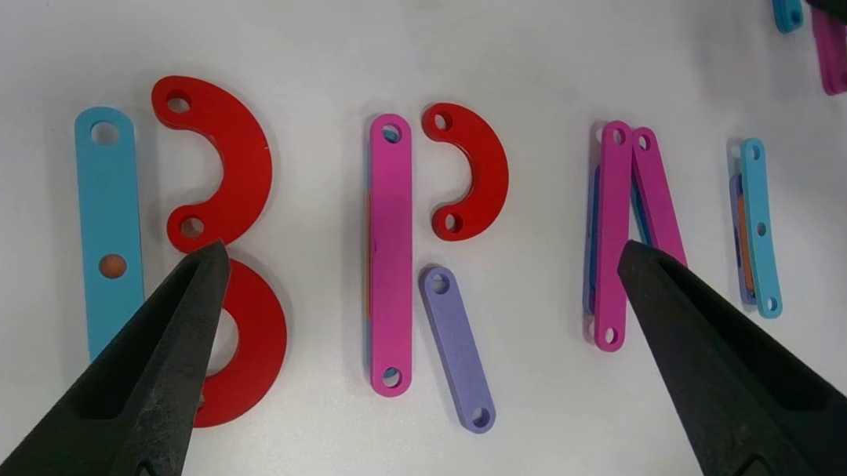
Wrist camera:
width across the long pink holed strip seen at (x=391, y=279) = 0.8 inches
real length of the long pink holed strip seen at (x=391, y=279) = 5.1 inches
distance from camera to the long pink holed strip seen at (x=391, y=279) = 9.2 inches
